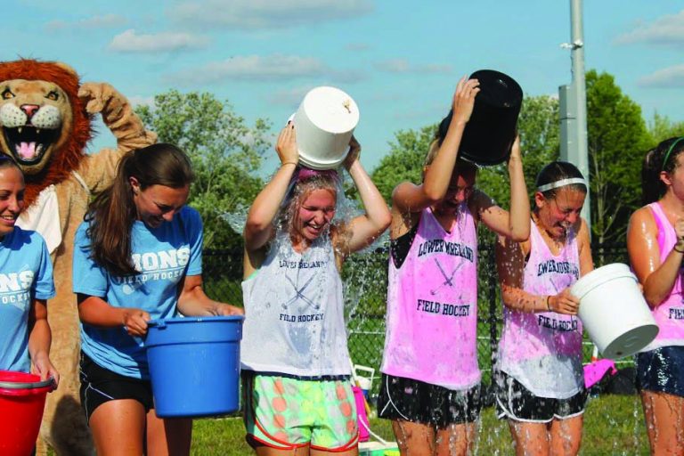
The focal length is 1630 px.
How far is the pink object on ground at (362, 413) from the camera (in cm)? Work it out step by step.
Endpoints: (358, 386), (364, 442)
Real size ≈ 38.6 cm
Apparent size = √((364 − 358)² + (442 − 386)²) = 56 px
Distance = focal length × real size / apparent size = 1630 × 38.6 / 56 = 1123.5 cm
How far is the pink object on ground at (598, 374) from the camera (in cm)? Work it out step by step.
Endpoints: (583, 380), (614, 362)
Real size ≈ 34.0 cm
Apparent size = √((614 − 583)² + (380 − 362)²) = 36 px
Distance = focal length × real size / apparent size = 1630 × 34.0 / 36 = 1539.4 cm
